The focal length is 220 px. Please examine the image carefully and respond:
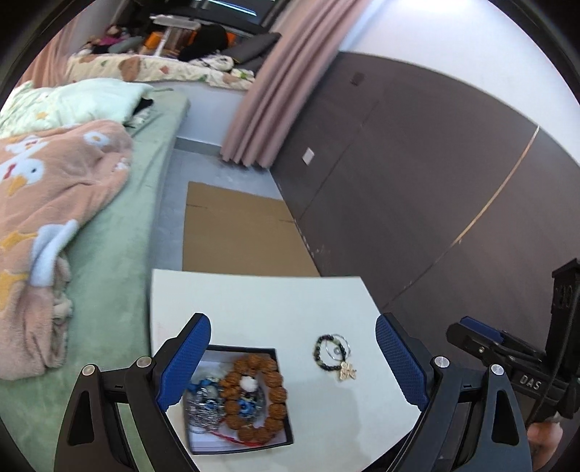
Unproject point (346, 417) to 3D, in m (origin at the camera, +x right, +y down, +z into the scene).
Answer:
(0.082, 0.246, 0.260)

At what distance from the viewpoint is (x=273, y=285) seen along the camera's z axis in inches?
15.02

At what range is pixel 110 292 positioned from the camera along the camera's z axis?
8.85 inches

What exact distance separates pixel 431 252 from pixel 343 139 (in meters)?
0.770

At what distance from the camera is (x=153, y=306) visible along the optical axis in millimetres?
249

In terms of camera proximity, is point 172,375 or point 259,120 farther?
point 259,120

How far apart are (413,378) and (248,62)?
1.882 metres

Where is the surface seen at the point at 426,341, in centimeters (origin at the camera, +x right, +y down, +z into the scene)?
(47.8, 31.6, 64.4)

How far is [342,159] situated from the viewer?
109.2 cm

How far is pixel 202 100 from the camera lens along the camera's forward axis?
1183mm

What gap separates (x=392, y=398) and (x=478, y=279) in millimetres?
487

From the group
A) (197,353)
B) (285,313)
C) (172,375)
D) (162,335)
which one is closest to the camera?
(172,375)

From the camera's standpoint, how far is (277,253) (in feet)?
3.745

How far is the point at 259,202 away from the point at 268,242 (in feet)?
1.213

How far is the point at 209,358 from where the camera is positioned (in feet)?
0.747

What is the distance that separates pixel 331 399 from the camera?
274 millimetres

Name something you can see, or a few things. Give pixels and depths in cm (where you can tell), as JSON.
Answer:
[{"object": "brown bead bracelet", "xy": [254, 396]}, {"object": "small black jewelry box", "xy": [289, 428], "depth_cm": 17.7}, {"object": "dark wall panel", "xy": [435, 182], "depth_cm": 66.7}, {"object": "gold charm", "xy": [347, 371], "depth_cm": 32.3}, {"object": "white table", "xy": [261, 301], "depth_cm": 34.6}, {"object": "bed", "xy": [109, 261], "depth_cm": 24.9}]

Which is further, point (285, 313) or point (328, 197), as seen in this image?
point (328, 197)
